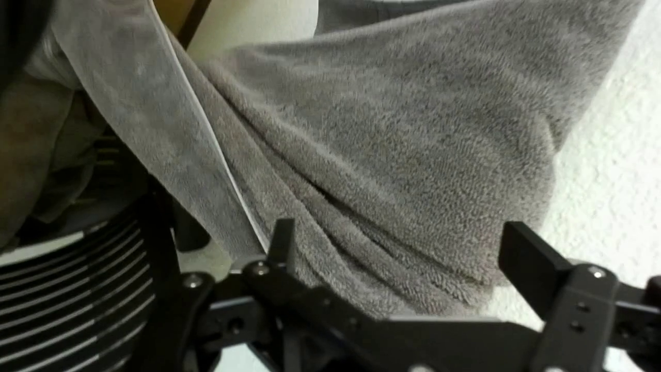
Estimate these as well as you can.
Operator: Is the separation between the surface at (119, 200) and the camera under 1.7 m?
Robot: Yes
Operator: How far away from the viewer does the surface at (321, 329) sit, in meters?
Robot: It's roughly 0.084 m from the lens.
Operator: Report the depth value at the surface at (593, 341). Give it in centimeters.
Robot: 8.0 cm, roughly.
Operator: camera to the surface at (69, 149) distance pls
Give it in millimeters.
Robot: Around 647 mm.
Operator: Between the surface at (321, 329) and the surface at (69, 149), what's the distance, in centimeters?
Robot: Around 72.3 cm.
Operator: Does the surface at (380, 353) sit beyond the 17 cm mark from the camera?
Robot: No
